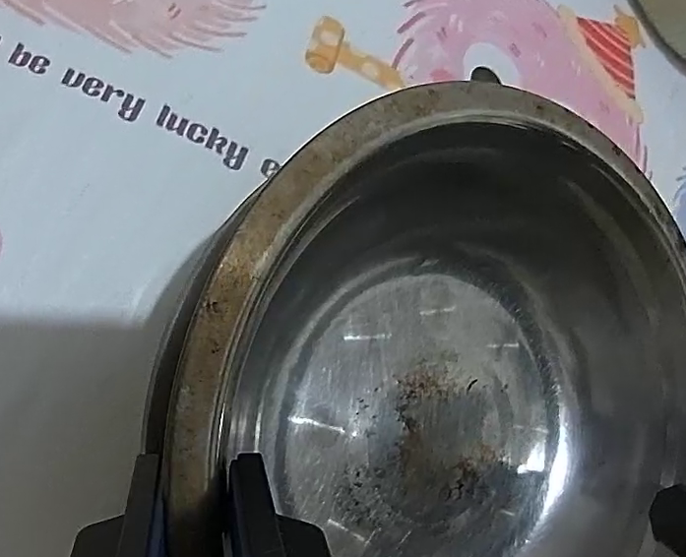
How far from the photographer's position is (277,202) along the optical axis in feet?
0.38

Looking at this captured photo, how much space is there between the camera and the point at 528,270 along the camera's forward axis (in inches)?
7.63

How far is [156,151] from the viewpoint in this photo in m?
0.19

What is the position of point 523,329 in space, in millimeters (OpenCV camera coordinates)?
(62, 16, 201)

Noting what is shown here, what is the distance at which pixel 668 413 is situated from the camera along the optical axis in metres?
0.19

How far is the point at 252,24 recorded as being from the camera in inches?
8.23

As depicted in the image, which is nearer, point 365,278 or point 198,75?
point 365,278

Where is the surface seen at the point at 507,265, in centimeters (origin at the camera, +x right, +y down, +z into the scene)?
(5.4, -0.5, 19.3)

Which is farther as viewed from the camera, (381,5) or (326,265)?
(381,5)

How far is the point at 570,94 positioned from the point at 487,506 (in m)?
0.20

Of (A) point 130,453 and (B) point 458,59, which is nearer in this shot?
(A) point 130,453

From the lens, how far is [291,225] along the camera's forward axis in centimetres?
11.5

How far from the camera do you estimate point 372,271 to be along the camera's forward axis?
0.568 feet

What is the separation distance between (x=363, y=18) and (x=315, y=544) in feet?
0.67

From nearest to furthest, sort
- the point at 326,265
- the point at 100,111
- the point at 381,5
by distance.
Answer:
the point at 326,265 → the point at 100,111 → the point at 381,5

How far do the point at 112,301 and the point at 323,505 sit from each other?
0.287 ft

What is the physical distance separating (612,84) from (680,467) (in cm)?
20.7

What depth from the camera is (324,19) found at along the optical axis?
22.3cm

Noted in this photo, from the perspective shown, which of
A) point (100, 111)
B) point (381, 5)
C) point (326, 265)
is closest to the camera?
point (326, 265)

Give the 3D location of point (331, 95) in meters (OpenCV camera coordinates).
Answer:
(-0.002, -0.067, 0.218)

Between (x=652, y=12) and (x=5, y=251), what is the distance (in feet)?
1.23

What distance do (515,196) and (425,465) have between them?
8.4 centimetres

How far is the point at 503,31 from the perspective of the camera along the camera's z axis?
0.27 metres
